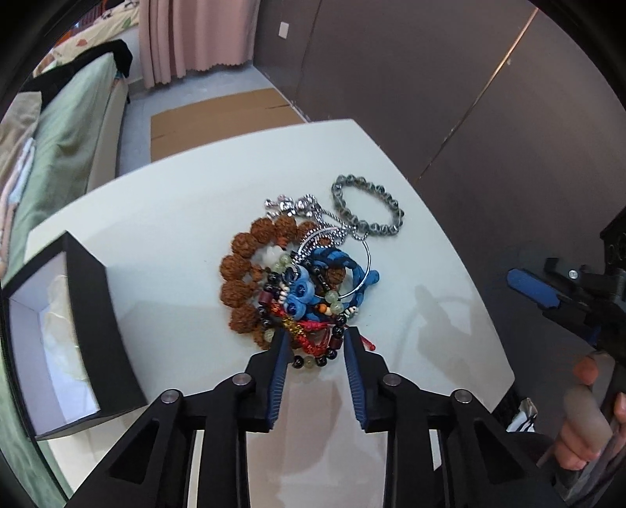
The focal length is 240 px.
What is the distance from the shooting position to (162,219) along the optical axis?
167 millimetres

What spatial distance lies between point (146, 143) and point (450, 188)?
1.128m

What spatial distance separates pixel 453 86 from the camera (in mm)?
354

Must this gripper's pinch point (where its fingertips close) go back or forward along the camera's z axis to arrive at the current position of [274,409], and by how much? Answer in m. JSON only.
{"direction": "back", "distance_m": 0.058}

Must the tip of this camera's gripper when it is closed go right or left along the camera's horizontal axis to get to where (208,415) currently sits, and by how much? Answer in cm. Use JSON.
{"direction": "left", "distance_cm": 3.1}

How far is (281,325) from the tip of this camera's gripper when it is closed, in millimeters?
20

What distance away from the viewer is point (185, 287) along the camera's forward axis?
0.152 metres

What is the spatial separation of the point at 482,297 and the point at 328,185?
557mm

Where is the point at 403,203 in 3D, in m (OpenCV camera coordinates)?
(0.087, -0.067, 0.218)

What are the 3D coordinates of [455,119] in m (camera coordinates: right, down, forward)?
(0.323, -0.349, 0.401)

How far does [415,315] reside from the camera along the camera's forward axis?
17.6 cm

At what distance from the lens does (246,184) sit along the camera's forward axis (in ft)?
0.636

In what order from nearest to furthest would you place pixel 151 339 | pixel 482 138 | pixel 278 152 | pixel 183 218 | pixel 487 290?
pixel 151 339 → pixel 183 218 → pixel 278 152 → pixel 482 138 → pixel 487 290

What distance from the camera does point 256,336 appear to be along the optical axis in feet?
0.456

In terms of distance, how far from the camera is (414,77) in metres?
0.424

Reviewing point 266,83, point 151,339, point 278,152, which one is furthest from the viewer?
point 266,83

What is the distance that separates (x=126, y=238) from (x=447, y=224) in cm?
65.6

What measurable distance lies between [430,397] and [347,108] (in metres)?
0.873

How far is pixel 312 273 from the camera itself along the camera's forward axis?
14.7 cm

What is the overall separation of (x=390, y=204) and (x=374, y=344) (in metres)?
0.125

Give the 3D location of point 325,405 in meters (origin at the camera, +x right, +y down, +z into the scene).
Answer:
(0.007, 0.087, 0.140)

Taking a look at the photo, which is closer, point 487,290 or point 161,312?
point 161,312

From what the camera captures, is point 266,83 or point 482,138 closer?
point 482,138

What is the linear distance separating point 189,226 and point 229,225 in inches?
1.32

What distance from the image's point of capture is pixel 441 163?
49.7cm

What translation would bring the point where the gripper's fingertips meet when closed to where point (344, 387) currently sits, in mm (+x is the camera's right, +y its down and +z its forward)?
(20, 43, 16)
